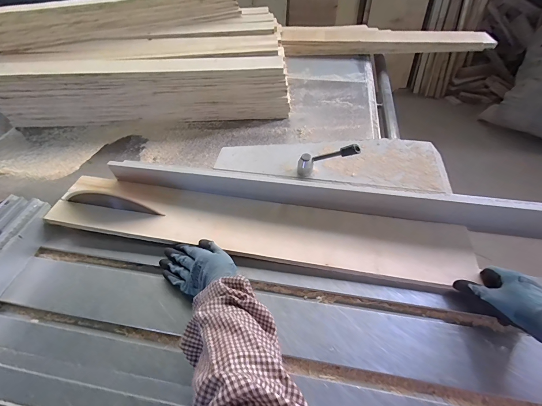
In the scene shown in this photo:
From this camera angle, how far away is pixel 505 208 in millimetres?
489

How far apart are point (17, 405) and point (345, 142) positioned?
2.333 feet

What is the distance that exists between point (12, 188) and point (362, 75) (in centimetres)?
103.1

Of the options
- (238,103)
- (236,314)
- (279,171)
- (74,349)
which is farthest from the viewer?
(238,103)

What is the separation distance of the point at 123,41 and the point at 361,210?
83.5 centimetres

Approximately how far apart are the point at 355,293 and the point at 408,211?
0.639 ft

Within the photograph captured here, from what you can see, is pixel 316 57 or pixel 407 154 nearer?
pixel 407 154

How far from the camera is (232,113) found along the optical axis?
0.779 meters

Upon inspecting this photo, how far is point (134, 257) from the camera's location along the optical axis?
0.528 metres

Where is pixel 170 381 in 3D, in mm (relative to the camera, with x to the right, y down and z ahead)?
(-144, 255, 395)

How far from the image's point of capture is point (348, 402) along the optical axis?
14.77 inches

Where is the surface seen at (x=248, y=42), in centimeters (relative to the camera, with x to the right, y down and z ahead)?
(-6.0, -43.5, 75.1)

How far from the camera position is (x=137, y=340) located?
436 mm

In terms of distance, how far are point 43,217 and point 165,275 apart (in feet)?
0.925

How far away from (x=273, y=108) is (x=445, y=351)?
64.9 centimetres

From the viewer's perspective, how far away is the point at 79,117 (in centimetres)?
77.9

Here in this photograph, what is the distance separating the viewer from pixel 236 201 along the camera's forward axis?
1.865ft

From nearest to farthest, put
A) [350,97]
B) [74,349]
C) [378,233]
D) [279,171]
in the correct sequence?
[74,349], [378,233], [279,171], [350,97]

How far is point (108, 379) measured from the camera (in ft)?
1.306

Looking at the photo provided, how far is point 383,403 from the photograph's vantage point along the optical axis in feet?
1.222

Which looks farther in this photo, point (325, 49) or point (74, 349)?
point (325, 49)

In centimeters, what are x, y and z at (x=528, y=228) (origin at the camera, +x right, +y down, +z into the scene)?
(47.6, 4.7, 51.3)
